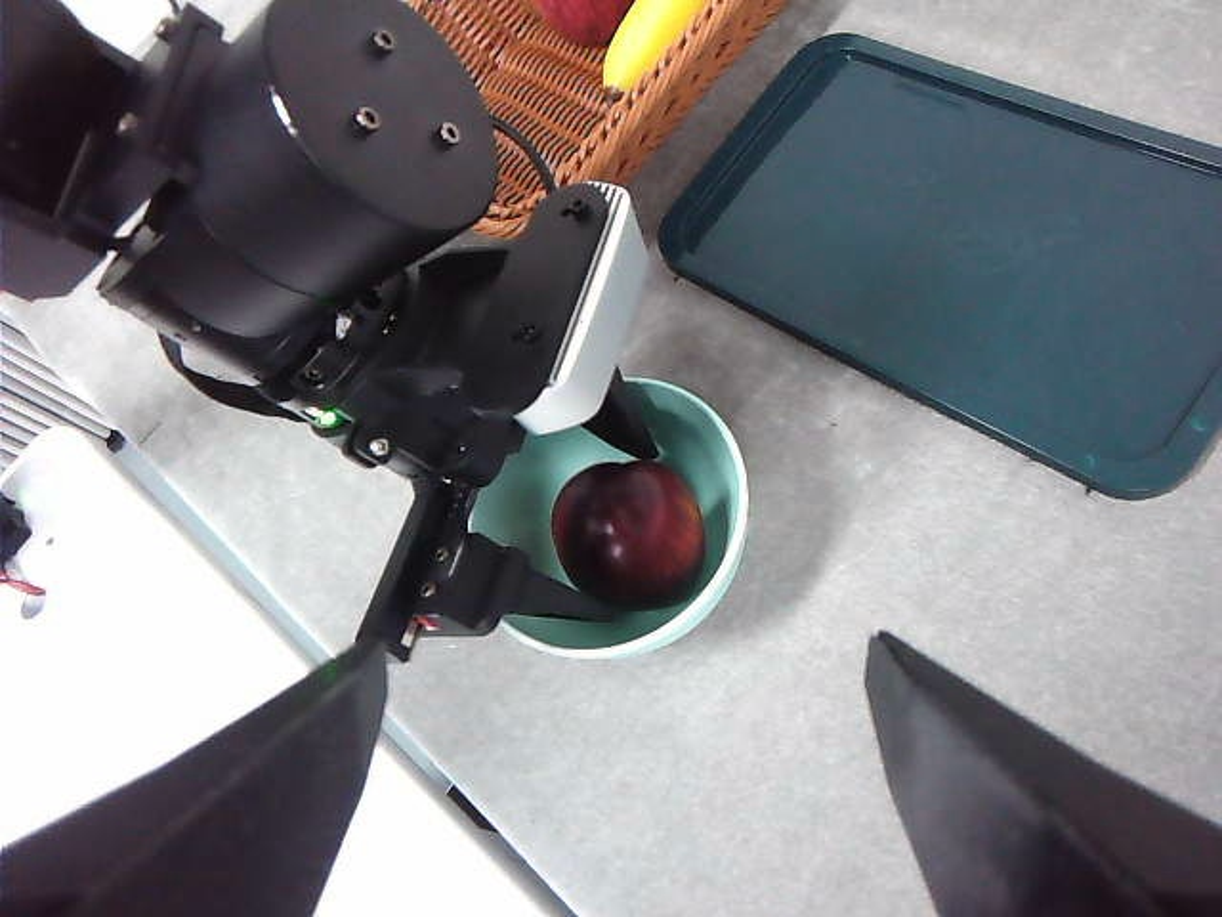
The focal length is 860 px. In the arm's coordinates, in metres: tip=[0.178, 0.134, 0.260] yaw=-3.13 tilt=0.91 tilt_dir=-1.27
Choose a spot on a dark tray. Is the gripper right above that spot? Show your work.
Dark tray: pixel (990, 243)
Going straight down, the gripper lands at: (842, 823)
Error right in the picture ≈ 0.093 m
Error up in the picture ≈ 0.240 m
Picture right, in the arm's axes = (cos(yaw), sin(yaw)) = (cos(-3.13), sin(-3.13)) = (-1.000, -0.012)
Picture up, in the arm's axes = (-sin(yaw), cos(yaw)) = (0.012, -1.000)
Move = error right × picture right + error up × picture up = 0.093 × (-1.000, -0.012) + 0.240 × (0.012, -1.000) = (-0.090, -0.241) m
Target = tip + move = (0.178, 0.134) + (-0.090, -0.241) = (0.088, -0.107) m
Length of the move = √((-0.090)² + (-0.241)²) = 0.257 m
Lined up (within 0.02 m)? 0.257 ≥ 0.02, so no
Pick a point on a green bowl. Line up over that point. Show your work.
Green bowl: pixel (697, 444)
Going straight down, the gripper lands at: (842, 823)
Error right in the picture ≈ -0.038 m
Error up in the picture ≈ 0.142 m
Picture right, in the arm's axes = (cos(yaw), sin(yaw)) = (cos(-3.13), sin(-3.13)) = (-1.000, -0.012)
Picture up, in the arm's axes = (-sin(yaw), cos(yaw)) = (0.012, -1.000)
Move = error right × picture right + error up × picture up = -0.038 × (-1.000, -0.012) + 0.142 × (0.012, -1.000) = (0.040, -0.142) m
Target = tip + move = (0.178, 0.134) + (0.040, -0.142) = (0.218, -0.008) m
Length of the move = √(0.040² + (-0.142)²) = 0.148 m
Lined up already (within 0.02 m)? 0.148 ≥ 0.02, so no
